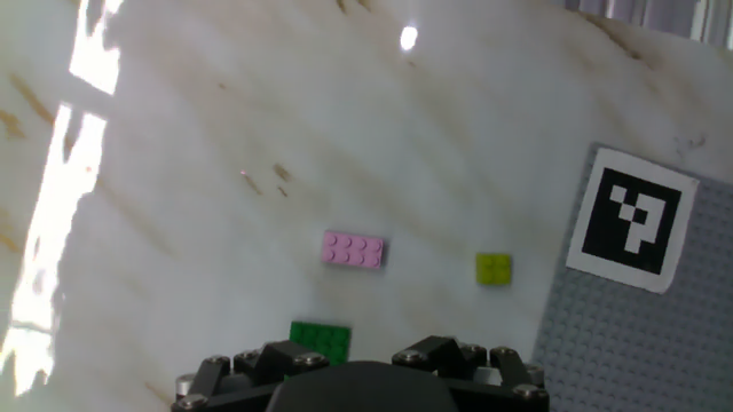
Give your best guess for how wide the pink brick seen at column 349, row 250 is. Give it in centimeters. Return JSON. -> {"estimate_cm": 1.6}
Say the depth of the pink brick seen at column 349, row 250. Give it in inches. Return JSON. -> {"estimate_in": 10.9}
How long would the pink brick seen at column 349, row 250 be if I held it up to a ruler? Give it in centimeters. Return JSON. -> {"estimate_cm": 3.1}
